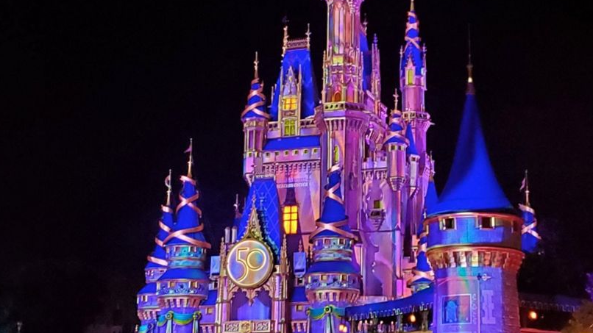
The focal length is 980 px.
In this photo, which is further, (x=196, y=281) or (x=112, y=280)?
(x=112, y=280)

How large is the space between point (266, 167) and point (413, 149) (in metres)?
9.29

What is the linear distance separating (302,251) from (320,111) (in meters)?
8.45

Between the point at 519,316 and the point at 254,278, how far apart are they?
21873 mm

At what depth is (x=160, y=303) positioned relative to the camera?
55.7 metres

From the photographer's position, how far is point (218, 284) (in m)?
56.7

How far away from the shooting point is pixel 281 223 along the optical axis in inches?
2272

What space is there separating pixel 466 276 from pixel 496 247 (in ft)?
5.02

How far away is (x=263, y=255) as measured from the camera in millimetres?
55569

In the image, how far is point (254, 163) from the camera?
6137 cm

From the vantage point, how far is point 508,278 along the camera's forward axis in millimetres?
35499

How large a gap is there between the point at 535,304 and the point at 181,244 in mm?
22588

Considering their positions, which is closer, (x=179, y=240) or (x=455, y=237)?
(x=455, y=237)

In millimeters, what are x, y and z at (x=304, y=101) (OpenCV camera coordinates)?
(498, -4143, 62966)

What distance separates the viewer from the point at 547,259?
53.5m

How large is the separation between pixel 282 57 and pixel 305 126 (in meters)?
6.43

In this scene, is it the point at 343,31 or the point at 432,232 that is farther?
the point at 343,31

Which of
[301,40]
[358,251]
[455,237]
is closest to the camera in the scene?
[455,237]

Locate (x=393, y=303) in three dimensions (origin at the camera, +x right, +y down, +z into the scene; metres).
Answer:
(4.66, 6.55, 46.91)

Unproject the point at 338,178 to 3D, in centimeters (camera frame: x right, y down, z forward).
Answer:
(233, 66, 5497)

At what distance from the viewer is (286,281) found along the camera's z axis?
54.6 metres

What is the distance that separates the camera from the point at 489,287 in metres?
35.1

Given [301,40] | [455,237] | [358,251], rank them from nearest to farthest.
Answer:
[455,237]
[358,251]
[301,40]
